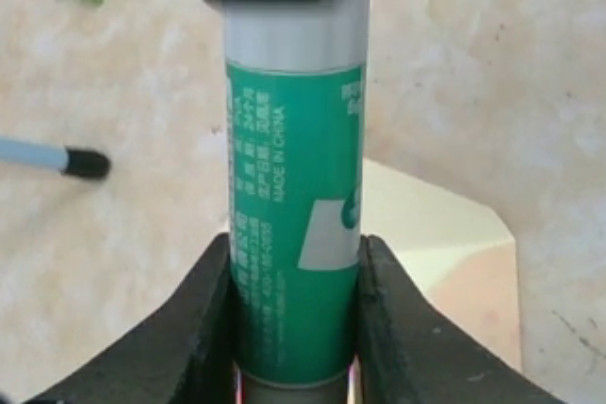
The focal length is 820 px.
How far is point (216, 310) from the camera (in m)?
0.112
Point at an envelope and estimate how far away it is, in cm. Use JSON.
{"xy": [450, 240], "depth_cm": 36.0}
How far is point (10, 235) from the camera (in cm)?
52.7
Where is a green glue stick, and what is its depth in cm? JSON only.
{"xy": [295, 42], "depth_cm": 10.2}
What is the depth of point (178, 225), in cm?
45.1
